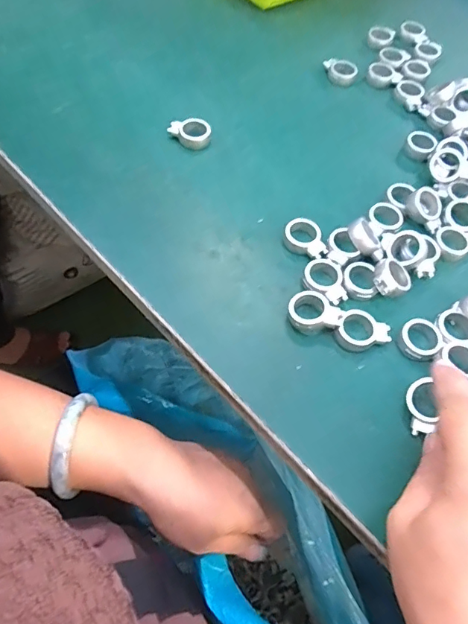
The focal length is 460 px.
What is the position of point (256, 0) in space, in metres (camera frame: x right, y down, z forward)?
(0.023, -0.316, 0.466)

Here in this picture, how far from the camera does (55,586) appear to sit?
18.7 cm

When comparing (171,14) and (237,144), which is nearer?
(237,144)

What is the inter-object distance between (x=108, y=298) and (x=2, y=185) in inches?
13.73

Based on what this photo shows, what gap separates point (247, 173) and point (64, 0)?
0.993 ft

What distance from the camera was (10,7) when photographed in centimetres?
44.8

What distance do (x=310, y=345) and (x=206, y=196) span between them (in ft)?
0.459

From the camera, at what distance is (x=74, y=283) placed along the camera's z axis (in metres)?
1.015

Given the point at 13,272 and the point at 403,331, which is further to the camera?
the point at 13,272

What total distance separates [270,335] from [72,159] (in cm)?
20.6

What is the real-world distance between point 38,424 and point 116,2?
439 mm

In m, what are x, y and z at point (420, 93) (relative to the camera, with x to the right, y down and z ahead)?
(0.170, -0.199, 0.418)

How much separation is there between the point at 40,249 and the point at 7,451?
0.691 meters

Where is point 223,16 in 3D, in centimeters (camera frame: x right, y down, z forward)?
(-1.0, -30.0, 46.5)

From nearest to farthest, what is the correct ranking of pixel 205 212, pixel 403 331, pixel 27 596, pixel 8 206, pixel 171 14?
pixel 27 596 < pixel 403 331 < pixel 205 212 < pixel 171 14 < pixel 8 206

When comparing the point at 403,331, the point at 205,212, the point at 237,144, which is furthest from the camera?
the point at 237,144

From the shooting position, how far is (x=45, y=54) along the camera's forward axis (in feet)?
1.354

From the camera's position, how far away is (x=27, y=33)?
0.427 meters

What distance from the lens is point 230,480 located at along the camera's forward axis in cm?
31.9

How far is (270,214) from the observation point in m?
0.344

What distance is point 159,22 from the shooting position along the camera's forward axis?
0.458m

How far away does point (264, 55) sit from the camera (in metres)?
0.441

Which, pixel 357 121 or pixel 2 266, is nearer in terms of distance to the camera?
pixel 357 121
